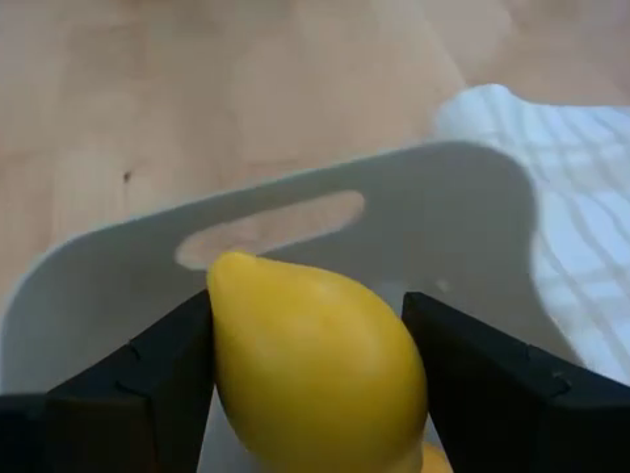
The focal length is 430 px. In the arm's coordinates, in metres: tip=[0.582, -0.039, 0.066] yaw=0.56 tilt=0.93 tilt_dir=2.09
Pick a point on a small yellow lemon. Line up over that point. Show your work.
Small yellow lemon: at (315, 368)
Going straight down, the gripper lands at: (319, 315)
Error right in the picture ≈ -0.005 m
Error up in the picture ≈ -0.022 m
Picture right, in the arm's axes = (cos(yaw), sin(yaw)) = (cos(0.56), sin(0.56)) = (0.847, 0.531)
Picture up, in the arm's axes = (-sin(yaw), cos(yaw)) = (-0.531, 0.847)
Move = error right × picture right + error up × picture up = -0.005 × (0.847, 0.531) + (-0.022) × (-0.531, 0.847) = (0.007, -0.021) m
New position = tip + move = (0.582, -0.039) + (0.007, -0.021) = (0.589, -0.060) m
Distance to move = √(0.007² + (-0.021)²) = 0.022 m
Lined up to begin with (within 0.02 m)? 0.022 ≥ 0.02, so no
